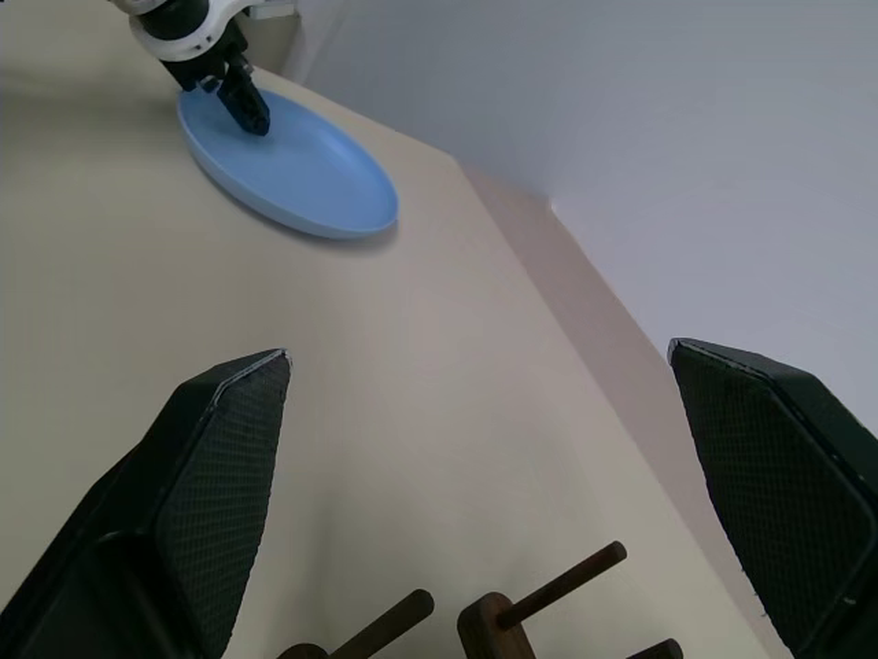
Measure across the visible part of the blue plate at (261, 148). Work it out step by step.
True size ~ 18.9 cm
Edge pixels: (178, 101), (393, 223)
Size in pixels = sqrt((393 - 178)**2 + (223 - 101)**2) = 247 px
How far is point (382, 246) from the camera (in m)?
0.477
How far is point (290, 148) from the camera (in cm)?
48.7
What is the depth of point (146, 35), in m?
0.350
